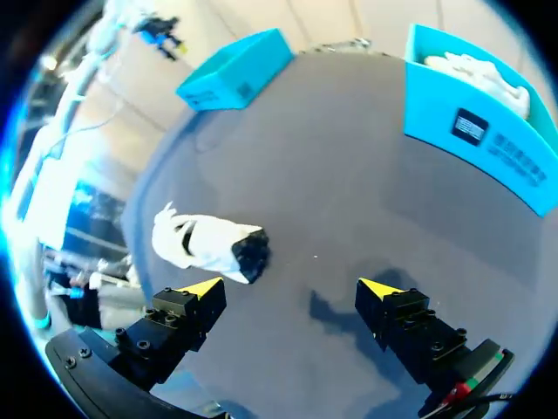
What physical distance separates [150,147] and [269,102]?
5.839ft

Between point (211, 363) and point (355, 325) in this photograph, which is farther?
point (211, 363)

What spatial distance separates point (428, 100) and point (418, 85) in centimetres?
2.7

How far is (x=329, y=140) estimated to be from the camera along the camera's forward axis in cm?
30.2

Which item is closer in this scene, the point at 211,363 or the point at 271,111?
the point at 211,363

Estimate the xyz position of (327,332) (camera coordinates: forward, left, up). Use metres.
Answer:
(0.207, -0.049, -0.157)

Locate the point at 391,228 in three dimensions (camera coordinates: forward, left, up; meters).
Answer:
(0.221, -0.134, -0.018)

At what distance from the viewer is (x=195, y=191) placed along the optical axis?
0.405 m

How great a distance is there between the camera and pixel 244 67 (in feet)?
1.201

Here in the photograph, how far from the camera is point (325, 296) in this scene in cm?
22.5

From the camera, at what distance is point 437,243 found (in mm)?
187

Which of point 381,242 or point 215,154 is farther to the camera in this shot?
point 215,154

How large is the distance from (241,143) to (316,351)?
429 millimetres

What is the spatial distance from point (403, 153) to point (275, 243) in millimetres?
251

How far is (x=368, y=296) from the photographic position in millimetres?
94

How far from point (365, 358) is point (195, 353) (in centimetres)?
32.8

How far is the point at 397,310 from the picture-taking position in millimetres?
63

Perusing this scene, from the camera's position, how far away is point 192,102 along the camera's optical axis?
528 mm

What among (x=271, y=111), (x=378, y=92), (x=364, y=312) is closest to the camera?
(x=364, y=312)

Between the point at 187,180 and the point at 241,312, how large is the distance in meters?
0.372

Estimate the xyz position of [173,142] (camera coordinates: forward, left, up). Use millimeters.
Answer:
(593, 480, 293)

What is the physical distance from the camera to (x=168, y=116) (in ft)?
4.428

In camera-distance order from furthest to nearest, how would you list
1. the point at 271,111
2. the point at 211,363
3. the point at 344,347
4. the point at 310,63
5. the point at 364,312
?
the point at 310,63 → the point at 271,111 → the point at 211,363 → the point at 344,347 → the point at 364,312
